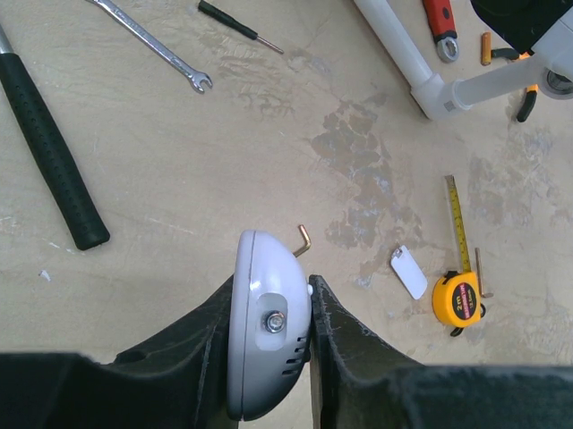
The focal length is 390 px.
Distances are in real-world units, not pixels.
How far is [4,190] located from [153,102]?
0.370ft

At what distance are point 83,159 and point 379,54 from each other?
0.31 meters

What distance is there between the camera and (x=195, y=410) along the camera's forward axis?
0.08 meters

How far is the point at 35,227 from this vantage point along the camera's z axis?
248mm

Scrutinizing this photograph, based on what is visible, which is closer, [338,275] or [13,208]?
[13,208]

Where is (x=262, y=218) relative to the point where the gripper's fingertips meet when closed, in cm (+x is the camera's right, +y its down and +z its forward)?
(-1.7, -2.2, 17.5)

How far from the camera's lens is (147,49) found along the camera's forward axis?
11.44 inches

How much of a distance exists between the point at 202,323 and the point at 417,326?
1.148ft

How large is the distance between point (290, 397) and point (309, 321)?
0.24 meters

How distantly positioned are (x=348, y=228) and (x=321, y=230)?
1.21 inches

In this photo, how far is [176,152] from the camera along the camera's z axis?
0.29 metres

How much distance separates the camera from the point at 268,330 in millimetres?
104

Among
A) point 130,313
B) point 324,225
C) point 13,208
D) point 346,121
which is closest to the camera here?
point 13,208

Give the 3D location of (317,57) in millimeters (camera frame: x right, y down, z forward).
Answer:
(30, -150, 367)

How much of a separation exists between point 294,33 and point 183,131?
14.7 centimetres

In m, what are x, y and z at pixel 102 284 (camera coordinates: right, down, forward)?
(-0.124, 0.048, 0.263)

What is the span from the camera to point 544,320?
1.690 feet

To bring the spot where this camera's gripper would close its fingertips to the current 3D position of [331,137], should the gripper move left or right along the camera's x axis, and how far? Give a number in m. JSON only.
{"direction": "right", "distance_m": 0.046}

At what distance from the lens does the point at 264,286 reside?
10.6cm

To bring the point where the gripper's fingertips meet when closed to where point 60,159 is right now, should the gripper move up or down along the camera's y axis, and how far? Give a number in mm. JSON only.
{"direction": "up", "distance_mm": 60}

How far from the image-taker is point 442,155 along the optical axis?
1.447ft

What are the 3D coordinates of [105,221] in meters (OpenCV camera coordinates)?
(-0.124, 0.005, 0.267)

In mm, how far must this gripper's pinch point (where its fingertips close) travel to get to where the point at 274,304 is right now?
42

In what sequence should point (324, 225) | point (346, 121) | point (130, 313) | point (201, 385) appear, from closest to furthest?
1. point (201, 385)
2. point (130, 313)
3. point (324, 225)
4. point (346, 121)

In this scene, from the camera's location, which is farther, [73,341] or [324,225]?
[324,225]

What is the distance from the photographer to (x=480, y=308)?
41.6cm
